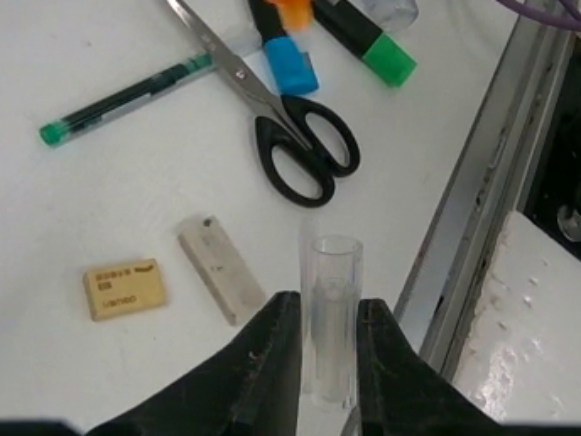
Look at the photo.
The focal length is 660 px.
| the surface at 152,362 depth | 31 cm |
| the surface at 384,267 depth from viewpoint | 39 cm |
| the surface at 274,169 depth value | 37 cm |
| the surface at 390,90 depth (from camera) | 44 cm |
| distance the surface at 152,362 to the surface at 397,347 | 22 cm |
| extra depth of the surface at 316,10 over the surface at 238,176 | 6 cm |
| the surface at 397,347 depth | 11 cm |
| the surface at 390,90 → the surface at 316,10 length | 7 cm |
